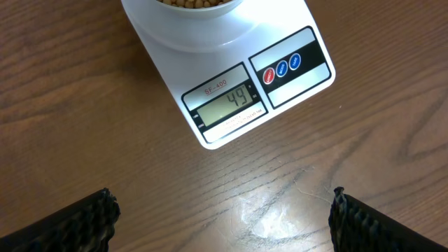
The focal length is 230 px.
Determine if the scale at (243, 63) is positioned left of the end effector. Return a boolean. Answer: false
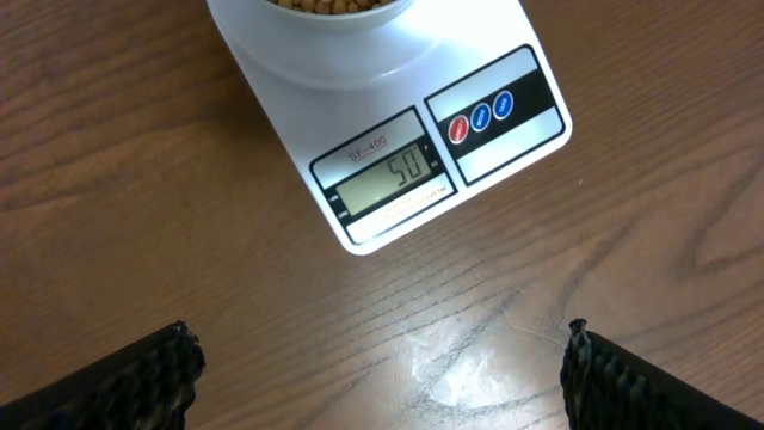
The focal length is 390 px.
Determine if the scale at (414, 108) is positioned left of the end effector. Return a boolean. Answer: false
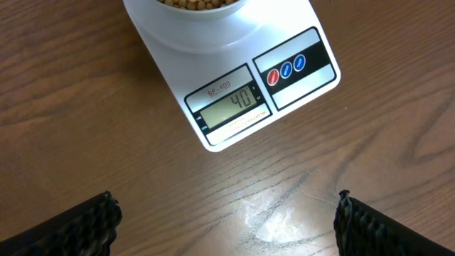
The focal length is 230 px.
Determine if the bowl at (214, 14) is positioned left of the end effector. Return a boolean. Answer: true
